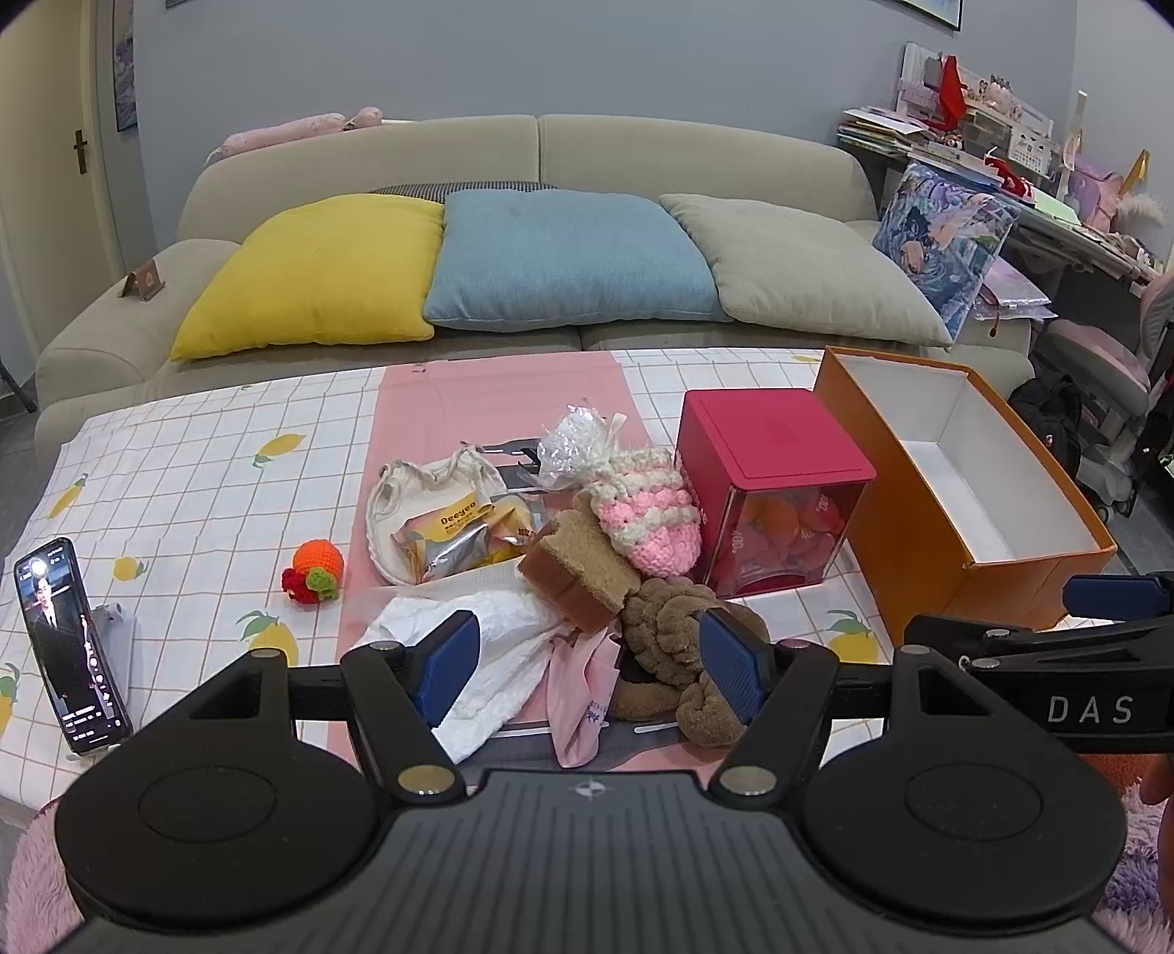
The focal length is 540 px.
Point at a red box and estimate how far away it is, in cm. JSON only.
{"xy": [776, 478], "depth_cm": 33.6}
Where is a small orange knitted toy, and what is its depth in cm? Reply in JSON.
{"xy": [315, 574], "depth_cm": 35.6}
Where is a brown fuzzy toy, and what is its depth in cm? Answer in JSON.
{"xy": [662, 630], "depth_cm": 32.1}
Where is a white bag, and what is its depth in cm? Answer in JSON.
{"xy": [409, 488], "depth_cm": 45.6}
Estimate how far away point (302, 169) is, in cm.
104.9
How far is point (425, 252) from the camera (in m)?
0.720
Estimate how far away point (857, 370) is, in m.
0.505
